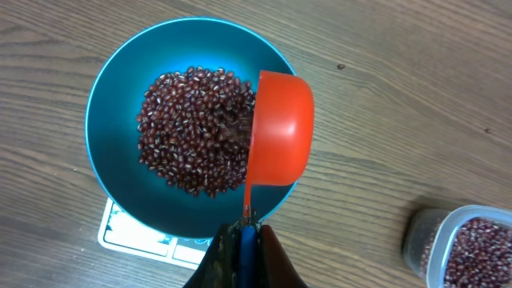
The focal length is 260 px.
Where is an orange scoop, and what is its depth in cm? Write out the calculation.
Location: (282, 136)
Opposite edges: (250, 143), (308, 150)
Size in pixels = √((308 - 250)² + (150 - 143)²) = 58 px
Physical size ≈ 2.8 cm
Depth = focal length · physical size / size in pixels = 260 · 2.8 / 58 = 12.6 cm
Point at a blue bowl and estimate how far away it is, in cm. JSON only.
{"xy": [209, 42], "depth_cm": 22.0}
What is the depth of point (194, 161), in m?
0.241
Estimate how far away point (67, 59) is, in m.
0.272
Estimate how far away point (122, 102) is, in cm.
21.8
